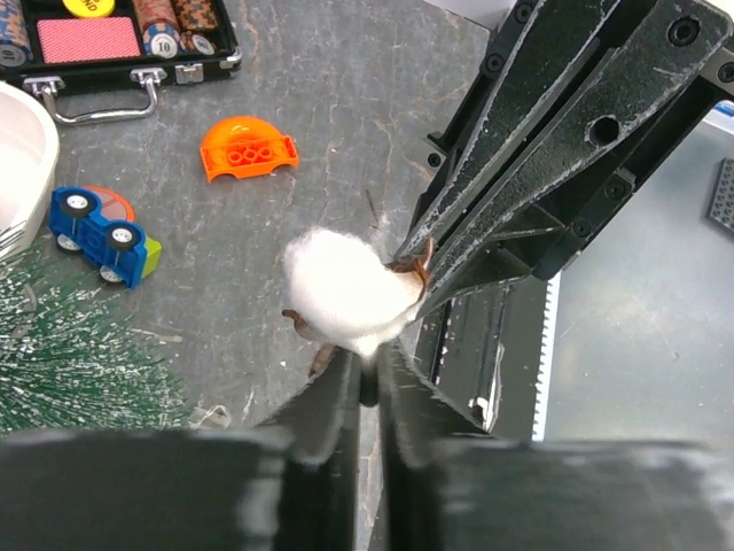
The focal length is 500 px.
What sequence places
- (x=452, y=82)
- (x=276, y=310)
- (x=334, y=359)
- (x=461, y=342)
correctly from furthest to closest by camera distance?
(x=452, y=82) → (x=461, y=342) → (x=276, y=310) → (x=334, y=359)

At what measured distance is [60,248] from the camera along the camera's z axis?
457 mm

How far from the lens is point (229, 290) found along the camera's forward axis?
1.606 feet

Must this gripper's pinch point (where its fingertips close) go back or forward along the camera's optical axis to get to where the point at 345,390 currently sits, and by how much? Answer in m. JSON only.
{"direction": "back", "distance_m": 0.053}

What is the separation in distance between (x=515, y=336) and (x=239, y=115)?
1.303 feet

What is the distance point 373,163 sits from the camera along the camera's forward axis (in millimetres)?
588

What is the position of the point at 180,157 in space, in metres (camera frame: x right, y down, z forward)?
(-0.196, -0.124, 0.527)

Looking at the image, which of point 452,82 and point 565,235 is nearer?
point 565,235

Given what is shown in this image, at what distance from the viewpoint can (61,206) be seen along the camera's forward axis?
420mm

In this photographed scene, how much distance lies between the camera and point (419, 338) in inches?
20.64

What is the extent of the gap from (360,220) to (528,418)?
0.277 metres

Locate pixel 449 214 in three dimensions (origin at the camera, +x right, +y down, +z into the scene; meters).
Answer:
(0.023, -0.017, 0.141)

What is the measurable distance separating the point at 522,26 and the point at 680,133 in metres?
0.064

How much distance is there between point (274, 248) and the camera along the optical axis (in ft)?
1.697

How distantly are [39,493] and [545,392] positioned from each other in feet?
1.834

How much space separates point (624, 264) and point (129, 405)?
59.1cm

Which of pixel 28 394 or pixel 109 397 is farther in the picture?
pixel 109 397

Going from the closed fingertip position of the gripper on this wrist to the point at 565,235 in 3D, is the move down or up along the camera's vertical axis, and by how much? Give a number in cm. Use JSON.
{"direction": "up", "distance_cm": 3.4}

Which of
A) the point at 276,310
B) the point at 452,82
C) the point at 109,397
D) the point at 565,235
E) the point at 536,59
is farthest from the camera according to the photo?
the point at 452,82

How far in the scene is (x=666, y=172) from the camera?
71.3 cm

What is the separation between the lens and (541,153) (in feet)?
0.470

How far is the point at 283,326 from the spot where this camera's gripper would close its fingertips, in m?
0.352

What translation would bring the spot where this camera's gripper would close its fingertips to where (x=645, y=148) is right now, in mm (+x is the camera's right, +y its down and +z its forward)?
(97, -64, 24)

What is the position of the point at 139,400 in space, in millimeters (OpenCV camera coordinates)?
(-127, 69, 277)

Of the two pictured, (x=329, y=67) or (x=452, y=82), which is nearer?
(x=329, y=67)

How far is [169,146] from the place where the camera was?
0.528 m

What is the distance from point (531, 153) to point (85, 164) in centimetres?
49.0
